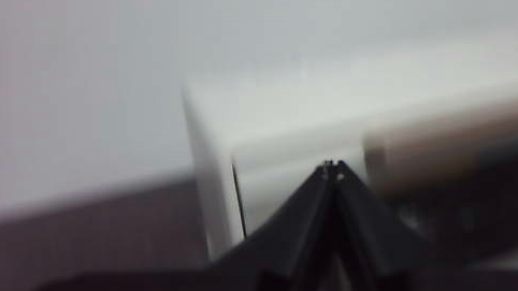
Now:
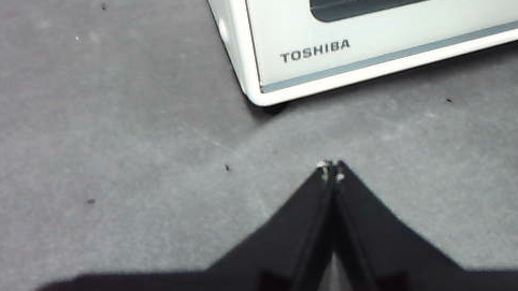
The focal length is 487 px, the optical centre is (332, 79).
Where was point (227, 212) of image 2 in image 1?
out of view
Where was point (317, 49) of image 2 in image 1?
out of view
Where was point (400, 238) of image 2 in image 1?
on the gripper
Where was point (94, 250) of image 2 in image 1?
out of view
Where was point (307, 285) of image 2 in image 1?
on the gripper
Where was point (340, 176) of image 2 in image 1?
on the gripper
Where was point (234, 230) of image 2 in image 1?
out of view
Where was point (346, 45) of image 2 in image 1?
out of view
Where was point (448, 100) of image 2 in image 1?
out of view
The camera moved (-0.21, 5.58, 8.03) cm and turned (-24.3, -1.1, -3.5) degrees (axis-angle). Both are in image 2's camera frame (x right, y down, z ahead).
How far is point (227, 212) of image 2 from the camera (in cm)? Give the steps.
Same point in image 1: out of view, so can't triangulate
Depth by eye ~ 24.8 cm
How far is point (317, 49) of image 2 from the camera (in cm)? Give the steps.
Same point in image 1: out of view, so can't triangulate
Depth by eye ~ 27.1 cm
